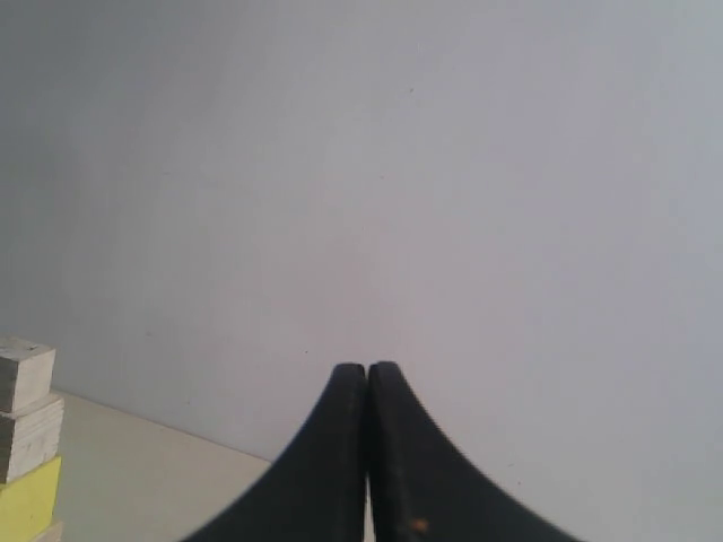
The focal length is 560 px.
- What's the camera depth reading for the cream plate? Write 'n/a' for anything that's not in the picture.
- n/a
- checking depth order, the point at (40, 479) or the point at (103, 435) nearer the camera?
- The point at (40, 479) is closer.
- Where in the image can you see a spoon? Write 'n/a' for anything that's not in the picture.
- n/a
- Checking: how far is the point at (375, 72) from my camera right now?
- Somewhere near 28.0 inches.
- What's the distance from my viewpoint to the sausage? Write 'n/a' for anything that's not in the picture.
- n/a
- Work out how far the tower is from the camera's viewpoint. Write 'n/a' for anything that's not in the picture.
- I'd say 16.1 inches.
